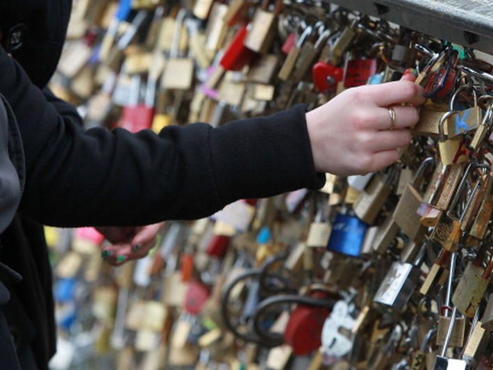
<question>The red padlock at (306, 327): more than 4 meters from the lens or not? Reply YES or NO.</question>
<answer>NO</answer>
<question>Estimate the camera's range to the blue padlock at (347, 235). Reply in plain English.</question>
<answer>Estimated at 1.75 meters.</answer>
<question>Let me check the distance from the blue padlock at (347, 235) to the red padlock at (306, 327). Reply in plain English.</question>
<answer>Estimated: 0.23 meters.</answer>
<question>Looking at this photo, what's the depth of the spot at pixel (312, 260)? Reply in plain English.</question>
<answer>1.94 meters, roughly.</answer>
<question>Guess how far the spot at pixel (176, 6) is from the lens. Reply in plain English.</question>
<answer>2.22 meters or so.</answer>
